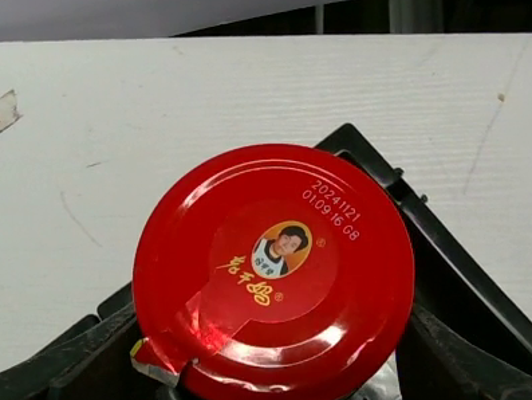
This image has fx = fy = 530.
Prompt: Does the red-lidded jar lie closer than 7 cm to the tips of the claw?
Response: Yes.

